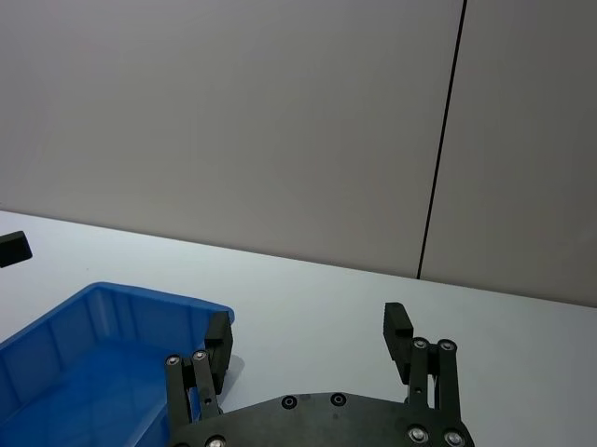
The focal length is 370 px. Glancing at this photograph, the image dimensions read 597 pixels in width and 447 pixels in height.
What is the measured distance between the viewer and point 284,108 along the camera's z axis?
1.762 ft

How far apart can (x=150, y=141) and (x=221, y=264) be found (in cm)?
23.7

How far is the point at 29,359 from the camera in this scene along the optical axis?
0.336 m

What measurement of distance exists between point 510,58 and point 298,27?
0.870 ft

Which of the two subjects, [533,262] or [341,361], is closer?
[341,361]

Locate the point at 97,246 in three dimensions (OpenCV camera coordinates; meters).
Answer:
(-0.344, 0.038, 0.629)

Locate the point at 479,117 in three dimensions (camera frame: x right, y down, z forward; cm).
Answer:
(23.1, -13.5, 46.2)

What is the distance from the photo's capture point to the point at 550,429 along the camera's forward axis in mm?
330

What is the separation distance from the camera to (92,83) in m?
0.589

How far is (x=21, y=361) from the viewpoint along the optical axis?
330 mm

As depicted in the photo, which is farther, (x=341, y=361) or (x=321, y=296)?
(x=321, y=296)

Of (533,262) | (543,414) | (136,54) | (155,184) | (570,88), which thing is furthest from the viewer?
(155,184)

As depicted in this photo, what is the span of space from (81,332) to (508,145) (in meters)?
0.550

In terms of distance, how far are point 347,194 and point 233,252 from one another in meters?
0.219

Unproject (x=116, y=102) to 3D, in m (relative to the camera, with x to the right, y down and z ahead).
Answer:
(-0.294, -0.197, 0.592)

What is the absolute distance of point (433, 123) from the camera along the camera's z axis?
482 mm

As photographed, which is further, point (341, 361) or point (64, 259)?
point (64, 259)

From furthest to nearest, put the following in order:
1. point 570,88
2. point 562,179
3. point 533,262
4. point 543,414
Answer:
1. point 533,262
2. point 562,179
3. point 570,88
4. point 543,414

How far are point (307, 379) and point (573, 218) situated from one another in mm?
397

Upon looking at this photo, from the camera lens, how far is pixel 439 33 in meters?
0.442

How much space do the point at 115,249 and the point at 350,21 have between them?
508 mm

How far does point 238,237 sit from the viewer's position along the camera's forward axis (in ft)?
2.083

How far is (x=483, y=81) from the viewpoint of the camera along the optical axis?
44.6 centimetres
